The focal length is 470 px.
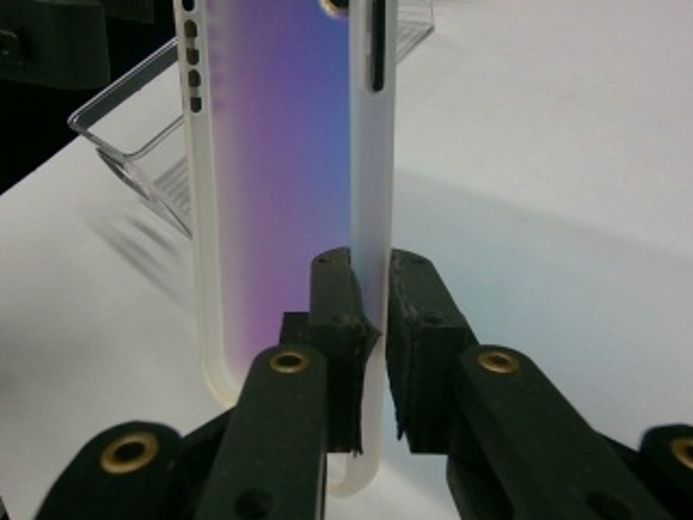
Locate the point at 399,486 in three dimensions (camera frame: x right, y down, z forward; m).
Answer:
(0.020, 0.084, 0.175)

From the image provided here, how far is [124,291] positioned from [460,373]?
267mm

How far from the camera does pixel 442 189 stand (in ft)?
0.855

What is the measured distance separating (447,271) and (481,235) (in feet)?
0.087

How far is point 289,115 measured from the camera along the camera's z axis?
10.1 cm

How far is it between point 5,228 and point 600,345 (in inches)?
16.98

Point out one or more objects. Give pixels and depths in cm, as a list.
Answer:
- phone case (369,217): 7.7 cm

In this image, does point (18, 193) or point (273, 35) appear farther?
point (18, 193)

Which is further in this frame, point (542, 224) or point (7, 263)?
point (7, 263)

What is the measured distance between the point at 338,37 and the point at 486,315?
14.5 centimetres

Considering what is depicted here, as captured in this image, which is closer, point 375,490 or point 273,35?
point 273,35

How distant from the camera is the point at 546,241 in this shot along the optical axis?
221 millimetres

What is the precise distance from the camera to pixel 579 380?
0.180 m

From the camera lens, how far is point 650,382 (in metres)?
0.172

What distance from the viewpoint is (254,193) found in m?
0.115

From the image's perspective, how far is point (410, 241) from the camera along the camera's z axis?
0.245m

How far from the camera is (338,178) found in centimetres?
10.0

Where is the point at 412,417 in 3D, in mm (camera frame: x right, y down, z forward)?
(10, 25, 75)
